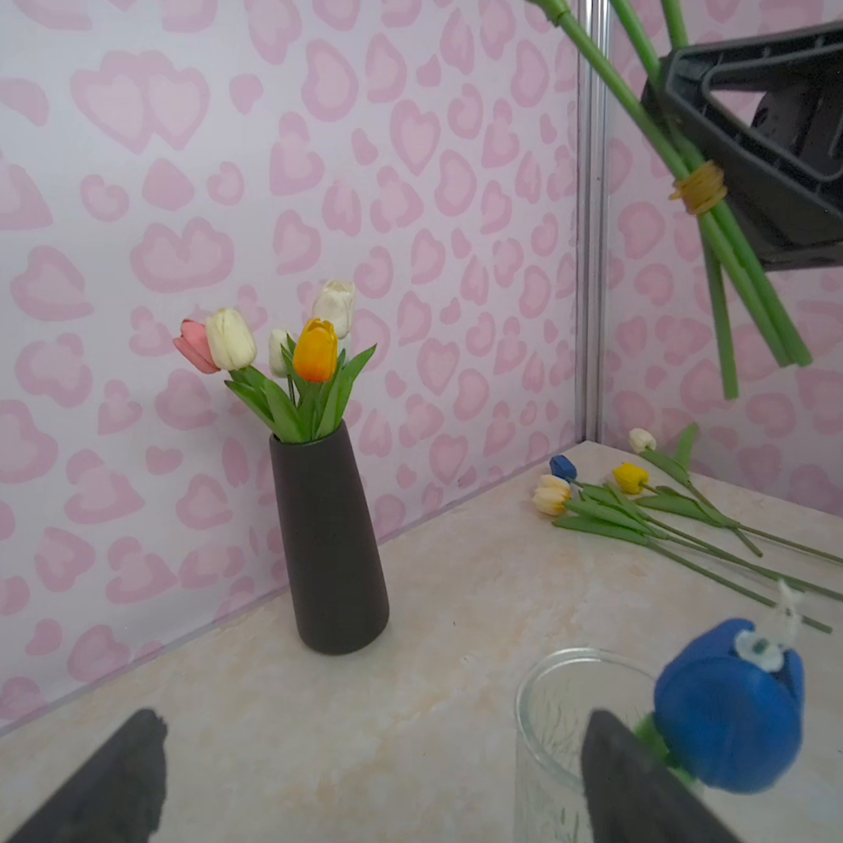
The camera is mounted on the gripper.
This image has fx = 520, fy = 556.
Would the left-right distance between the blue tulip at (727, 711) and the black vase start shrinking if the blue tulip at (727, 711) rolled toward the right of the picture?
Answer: no
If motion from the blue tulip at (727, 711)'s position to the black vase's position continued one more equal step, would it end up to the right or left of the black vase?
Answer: left
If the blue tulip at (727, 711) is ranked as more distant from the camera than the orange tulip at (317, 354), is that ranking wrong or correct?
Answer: wrong
